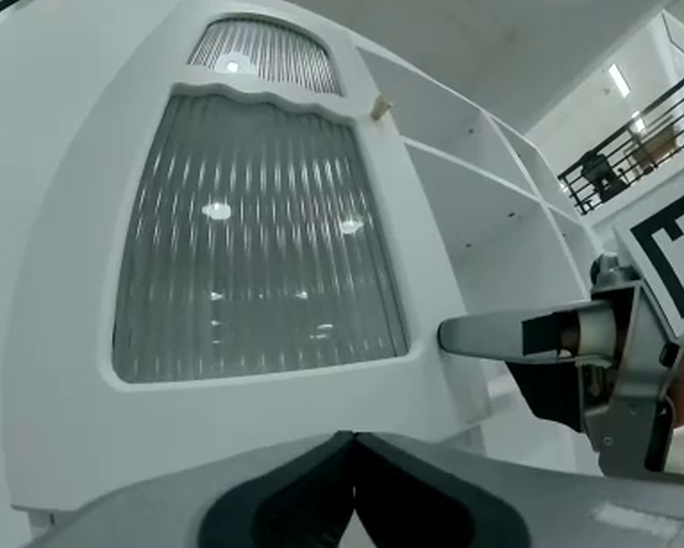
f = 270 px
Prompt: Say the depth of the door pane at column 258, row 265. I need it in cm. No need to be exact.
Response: 16 cm

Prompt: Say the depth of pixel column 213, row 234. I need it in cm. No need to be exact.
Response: 16 cm

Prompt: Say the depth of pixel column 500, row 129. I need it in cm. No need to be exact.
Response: 65 cm

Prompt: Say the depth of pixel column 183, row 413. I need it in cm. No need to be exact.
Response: 10 cm

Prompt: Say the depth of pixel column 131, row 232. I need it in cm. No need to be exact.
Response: 13 cm

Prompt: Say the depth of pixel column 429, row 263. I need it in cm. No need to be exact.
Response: 21 cm

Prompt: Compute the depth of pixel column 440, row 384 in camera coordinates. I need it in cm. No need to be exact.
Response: 16 cm

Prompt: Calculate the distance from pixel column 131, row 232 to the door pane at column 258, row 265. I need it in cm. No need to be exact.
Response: 8 cm

